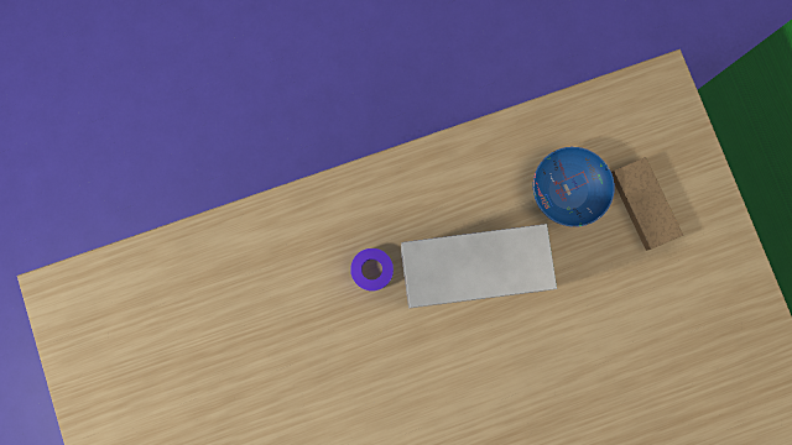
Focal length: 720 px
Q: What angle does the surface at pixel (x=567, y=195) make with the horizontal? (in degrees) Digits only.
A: 0
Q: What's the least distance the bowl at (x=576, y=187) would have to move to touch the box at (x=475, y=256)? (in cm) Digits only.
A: 3.0
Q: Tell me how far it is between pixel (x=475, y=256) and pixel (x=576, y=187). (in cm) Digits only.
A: 24.0
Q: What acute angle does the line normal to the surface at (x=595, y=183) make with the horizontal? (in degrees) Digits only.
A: 54
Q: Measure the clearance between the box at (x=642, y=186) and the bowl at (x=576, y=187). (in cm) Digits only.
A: 1.2
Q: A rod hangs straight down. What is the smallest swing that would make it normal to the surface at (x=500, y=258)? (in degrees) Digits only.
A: 0
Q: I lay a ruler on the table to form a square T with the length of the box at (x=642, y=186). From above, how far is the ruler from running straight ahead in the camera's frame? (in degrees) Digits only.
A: 67
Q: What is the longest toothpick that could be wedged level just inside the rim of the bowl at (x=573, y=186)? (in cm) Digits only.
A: 11.8
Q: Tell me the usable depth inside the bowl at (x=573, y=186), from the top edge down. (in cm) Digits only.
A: 3.3
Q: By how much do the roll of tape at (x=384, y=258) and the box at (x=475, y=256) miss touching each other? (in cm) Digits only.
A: 1.5
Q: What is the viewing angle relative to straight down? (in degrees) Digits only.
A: 7
